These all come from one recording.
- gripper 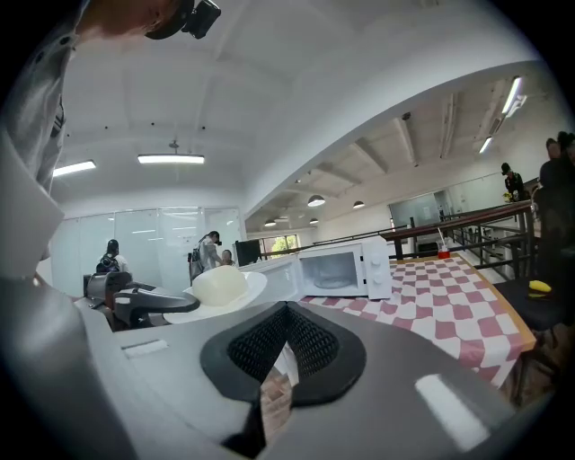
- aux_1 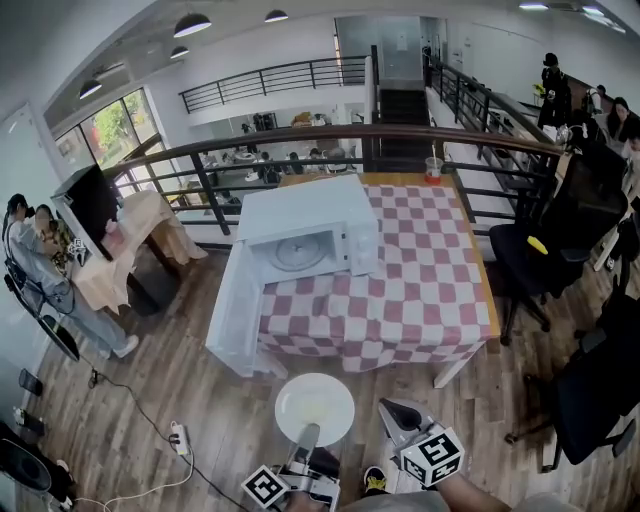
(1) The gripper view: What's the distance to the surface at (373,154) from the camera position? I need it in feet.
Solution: 12.8 feet
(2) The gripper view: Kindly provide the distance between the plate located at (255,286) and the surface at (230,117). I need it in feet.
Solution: 11.0 feet
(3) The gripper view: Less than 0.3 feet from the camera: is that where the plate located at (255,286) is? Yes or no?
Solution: no
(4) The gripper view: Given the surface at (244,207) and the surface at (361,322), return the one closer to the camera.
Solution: the surface at (361,322)
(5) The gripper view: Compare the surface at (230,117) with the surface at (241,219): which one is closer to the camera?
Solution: the surface at (230,117)
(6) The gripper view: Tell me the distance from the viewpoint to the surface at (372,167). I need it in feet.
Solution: 15.0 feet
